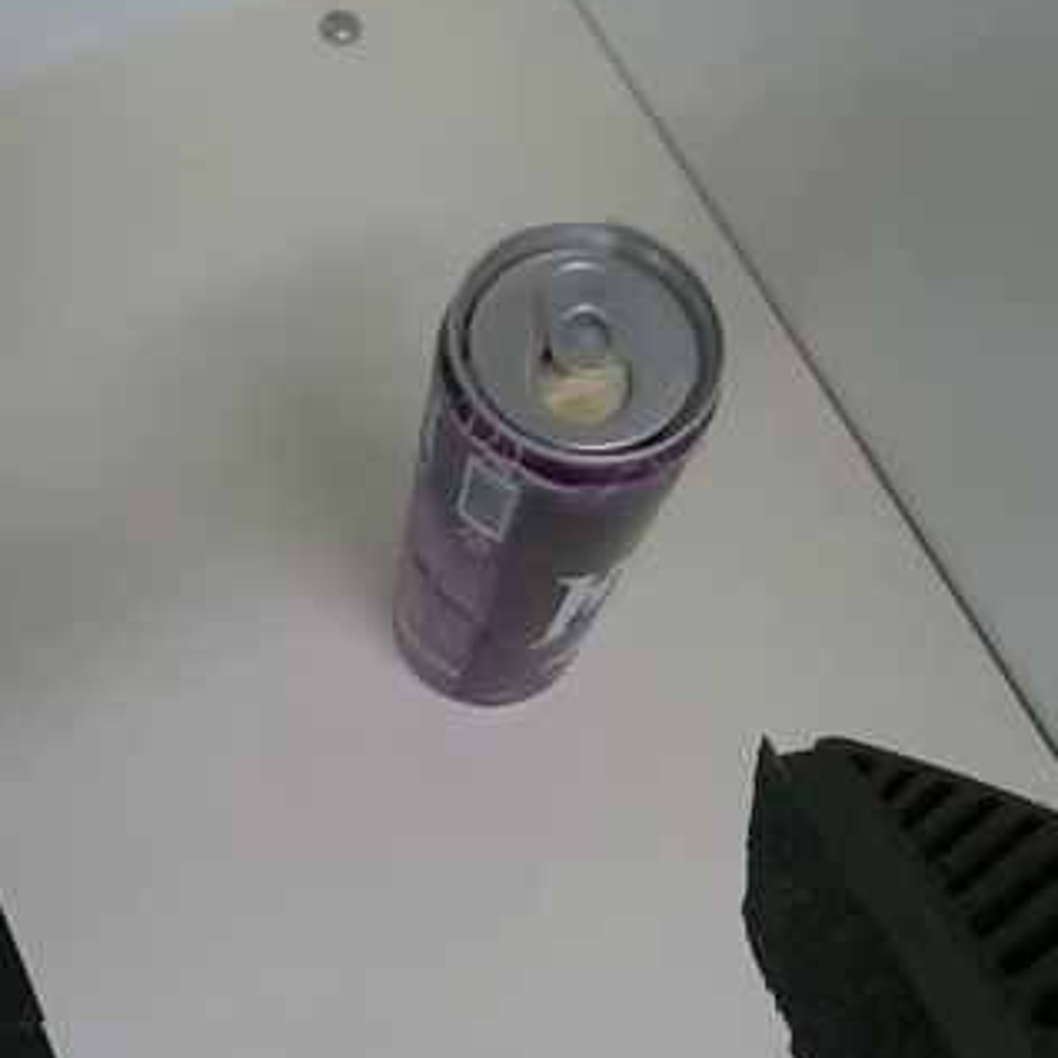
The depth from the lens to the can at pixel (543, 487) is 0.252 m.
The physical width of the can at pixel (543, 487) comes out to 0.055 m.
